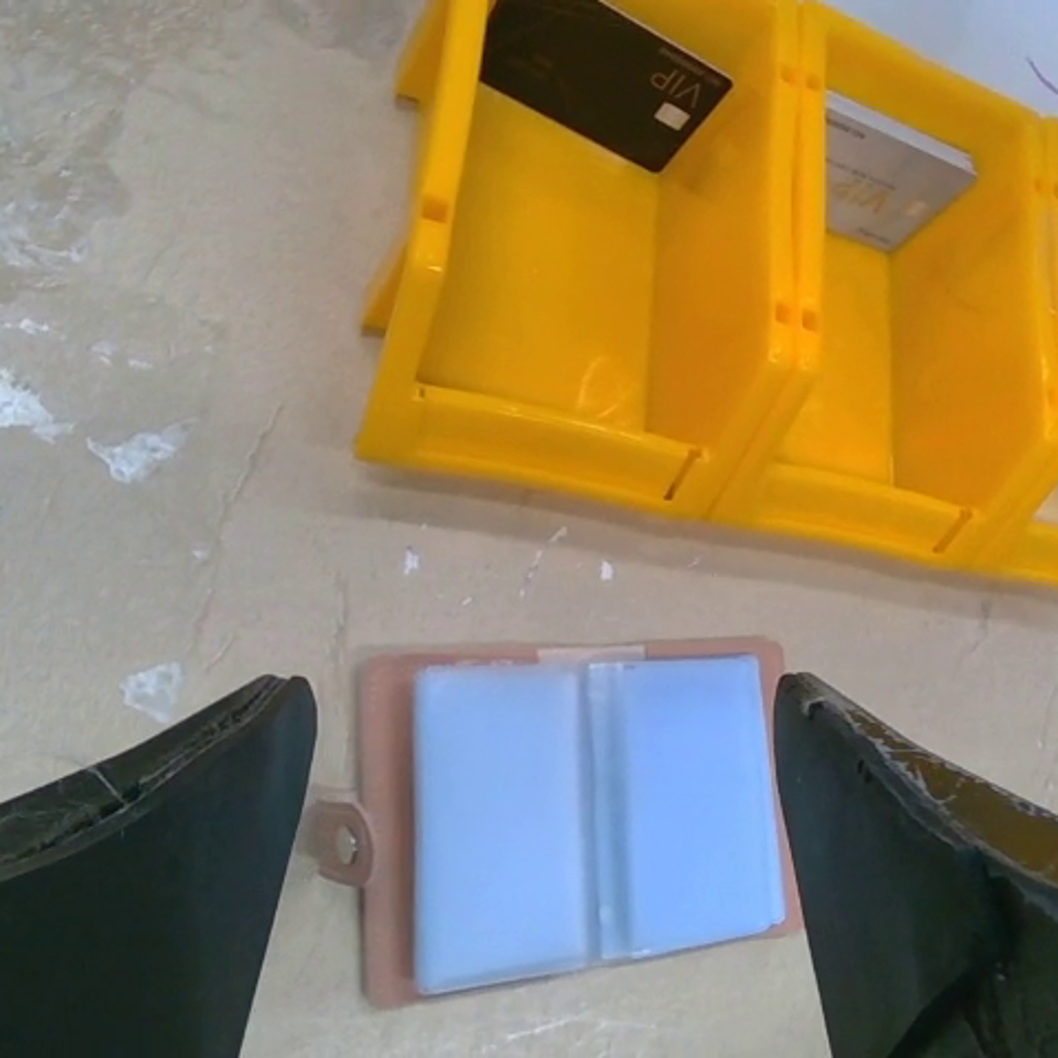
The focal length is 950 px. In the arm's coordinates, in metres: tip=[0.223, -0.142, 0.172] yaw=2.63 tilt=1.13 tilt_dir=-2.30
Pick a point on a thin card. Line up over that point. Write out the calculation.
Thin card: at (578, 60)
Where the gripper would land: (336, 738)
Offset right in the picture ≈ 0.060 m
Offset up in the picture ≈ 0.234 m
Picture right, in the arm's axes = (cos(yaw), sin(yaw)) = (cos(2.63), sin(2.63)) = (-0.872, 0.490)
Picture up, in the arm's axes = (-sin(yaw), cos(yaw)) = (-0.490, -0.872)
Move = offset right × picture right + offset up × picture up = 0.060 × (-0.872, 0.490) + 0.234 × (-0.490, -0.872) = (-0.167, -0.175) m
Goal = tip + move = (0.223, -0.142) + (-0.167, -0.175) = (0.056, -0.317) m
Distance to move = √((-0.167)² + (-0.175)²) = 0.242 m
Lined up already (within 0.02 m)? 0.242 ≥ 0.02, so no
